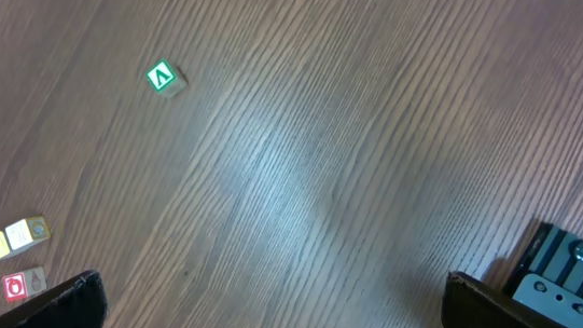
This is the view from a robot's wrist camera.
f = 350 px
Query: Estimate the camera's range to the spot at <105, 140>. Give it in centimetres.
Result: 42.6
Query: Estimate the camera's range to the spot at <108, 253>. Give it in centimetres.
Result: 42.2
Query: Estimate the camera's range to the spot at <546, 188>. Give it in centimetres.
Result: 37.0
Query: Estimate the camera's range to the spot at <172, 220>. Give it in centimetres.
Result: 41.3
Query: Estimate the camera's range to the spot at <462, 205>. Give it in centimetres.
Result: 37.9
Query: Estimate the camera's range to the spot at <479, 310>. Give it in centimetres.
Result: 8.1
